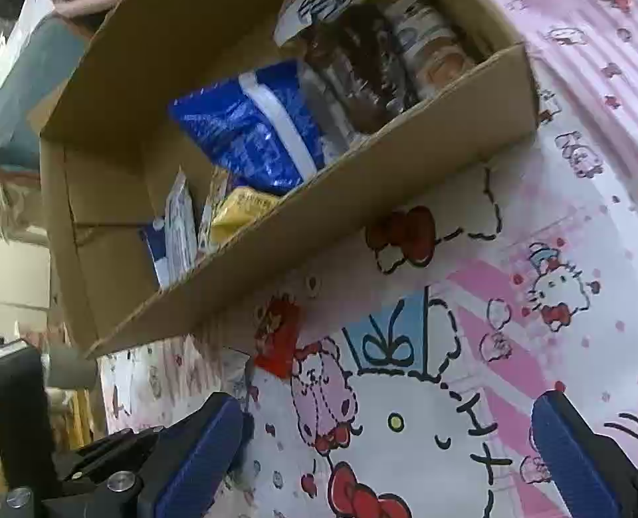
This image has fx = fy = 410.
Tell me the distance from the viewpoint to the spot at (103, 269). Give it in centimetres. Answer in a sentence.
In this image, the depth of the spot at (103, 269) is roughly 27.3 centimetres.

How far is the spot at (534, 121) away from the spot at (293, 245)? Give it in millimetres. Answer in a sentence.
A straight line from the spot at (534, 121) to the spot at (293, 245) would be 124 millimetres long.

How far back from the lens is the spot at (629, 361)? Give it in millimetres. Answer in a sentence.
Relative to the camera, the spot at (629, 361) sits at a depth of 117 millimetres.

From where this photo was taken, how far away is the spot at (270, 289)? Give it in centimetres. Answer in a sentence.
In camera coordinates, the spot at (270, 289) has a depth of 25.8 centimetres.

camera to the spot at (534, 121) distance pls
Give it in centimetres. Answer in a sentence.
In this image, the depth of the spot at (534, 121) is roughly 15.6 centimetres.

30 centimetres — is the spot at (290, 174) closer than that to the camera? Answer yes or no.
yes

